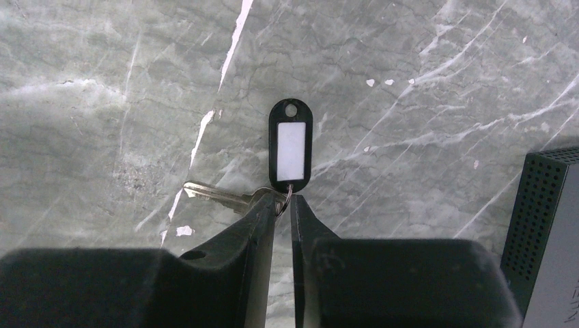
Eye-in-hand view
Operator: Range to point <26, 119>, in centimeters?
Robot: Around 11.9 centimeters
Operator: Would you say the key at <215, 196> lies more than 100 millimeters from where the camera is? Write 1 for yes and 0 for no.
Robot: 1
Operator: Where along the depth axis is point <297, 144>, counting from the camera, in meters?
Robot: Around 0.147 meters
